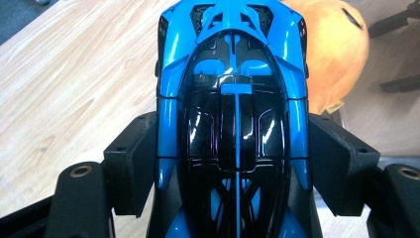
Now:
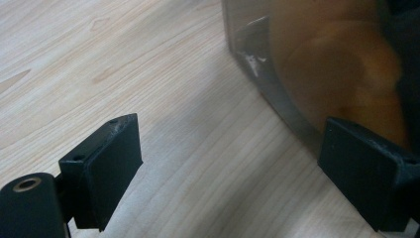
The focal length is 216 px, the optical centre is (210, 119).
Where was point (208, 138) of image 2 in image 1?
hidden
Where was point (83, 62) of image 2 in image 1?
[125, 92]
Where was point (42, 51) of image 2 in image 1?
[96, 85]
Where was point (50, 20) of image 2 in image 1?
[95, 62]
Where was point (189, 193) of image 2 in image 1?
hidden
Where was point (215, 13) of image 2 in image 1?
hidden
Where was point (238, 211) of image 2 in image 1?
hidden
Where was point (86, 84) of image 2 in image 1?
[130, 106]
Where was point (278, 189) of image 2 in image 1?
hidden
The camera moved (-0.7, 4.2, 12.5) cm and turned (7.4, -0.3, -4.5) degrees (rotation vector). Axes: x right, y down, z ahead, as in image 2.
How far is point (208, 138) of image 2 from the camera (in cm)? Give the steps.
In image 1: hidden, so can't triangulate
Depth ≈ 15.3 cm
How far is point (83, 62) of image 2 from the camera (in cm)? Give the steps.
In image 1: (125, 92)
Lens distortion: small
With the camera's turn undone = (125, 92) rotated by (-7.4, 0.3, 4.5) degrees = (128, 114)
Disparity in y = 114 - 62 = 52 px
Pixels from centre = 114 - 119 = -5 px
Depth = (focal length × move down - pixels from centre × move ahead) / disparity = (216 × 4.2 - (-5) × 12.5) / 52 = (907.2 - (-62.5)) / 52 = 969.7 / 52 = 18.6 cm
